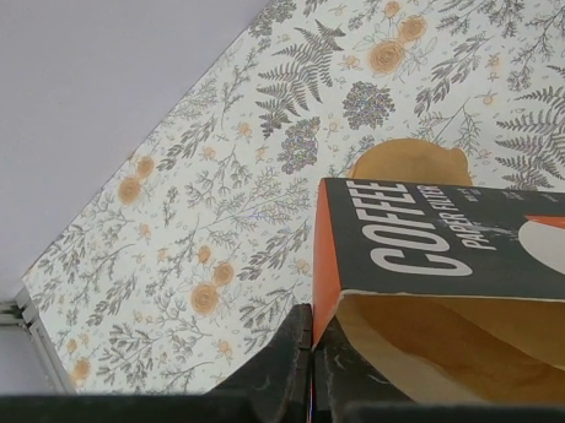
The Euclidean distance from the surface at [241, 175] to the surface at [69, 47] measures 229 mm.
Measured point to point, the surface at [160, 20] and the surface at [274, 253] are 298 mm apart.
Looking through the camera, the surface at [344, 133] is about 555 mm away.
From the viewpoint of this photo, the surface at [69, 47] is 538 mm away.
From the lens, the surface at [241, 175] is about 609 mm away.
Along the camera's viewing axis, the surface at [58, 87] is 564 mm out.
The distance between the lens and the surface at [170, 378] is 599 mm.
